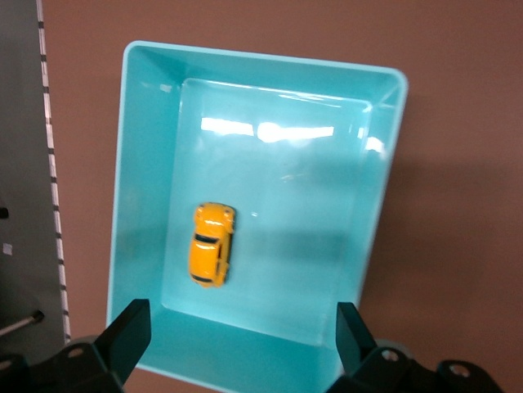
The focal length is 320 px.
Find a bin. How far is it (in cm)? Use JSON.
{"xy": [261, 61], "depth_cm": 26.7}
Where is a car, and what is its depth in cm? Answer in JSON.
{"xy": [212, 244], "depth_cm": 36.3}
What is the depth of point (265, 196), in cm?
38.2
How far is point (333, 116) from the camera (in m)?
0.352
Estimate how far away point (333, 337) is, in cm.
36.1
